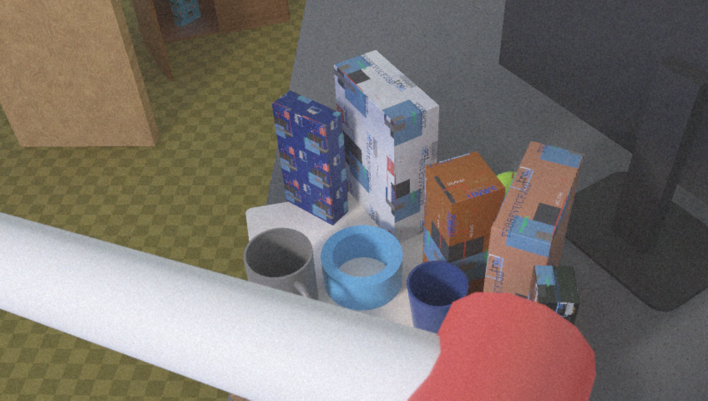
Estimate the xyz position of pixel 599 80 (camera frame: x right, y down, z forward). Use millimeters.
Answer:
(319, -155, 934)

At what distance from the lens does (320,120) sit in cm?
92.1

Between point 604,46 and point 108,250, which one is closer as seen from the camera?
point 108,250

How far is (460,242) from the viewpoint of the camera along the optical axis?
0.836m

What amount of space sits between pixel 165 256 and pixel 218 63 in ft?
2.978

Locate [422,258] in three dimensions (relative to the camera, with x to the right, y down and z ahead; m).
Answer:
(0.090, 0.076, 0.944)

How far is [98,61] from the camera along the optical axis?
2.005m

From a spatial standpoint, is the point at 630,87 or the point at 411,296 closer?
the point at 411,296

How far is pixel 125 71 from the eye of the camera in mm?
2024

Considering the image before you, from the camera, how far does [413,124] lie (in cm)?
87.3

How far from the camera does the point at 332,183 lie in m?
0.986

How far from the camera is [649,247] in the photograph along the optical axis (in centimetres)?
96.2

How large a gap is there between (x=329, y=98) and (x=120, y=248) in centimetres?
98.5

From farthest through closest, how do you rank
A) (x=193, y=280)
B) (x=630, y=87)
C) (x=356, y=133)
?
(x=356, y=133) > (x=630, y=87) > (x=193, y=280)

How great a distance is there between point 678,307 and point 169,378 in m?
1.115

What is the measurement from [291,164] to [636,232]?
1.554 feet

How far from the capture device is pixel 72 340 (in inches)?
66.91
